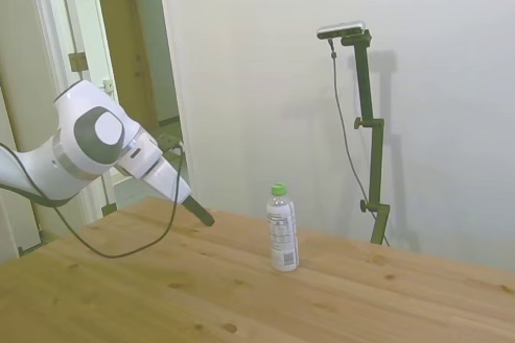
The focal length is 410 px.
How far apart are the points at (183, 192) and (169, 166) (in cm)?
5.0
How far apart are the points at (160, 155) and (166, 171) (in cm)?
2.8
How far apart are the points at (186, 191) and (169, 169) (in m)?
0.05
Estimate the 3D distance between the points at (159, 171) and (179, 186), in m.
0.04
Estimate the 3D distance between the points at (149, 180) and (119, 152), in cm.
7.2
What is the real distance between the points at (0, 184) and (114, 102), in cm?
22.0
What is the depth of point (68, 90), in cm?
66.2
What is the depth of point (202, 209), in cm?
76.0
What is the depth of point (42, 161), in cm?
62.7
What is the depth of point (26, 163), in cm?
64.0
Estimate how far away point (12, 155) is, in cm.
62.3
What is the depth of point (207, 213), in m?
0.77
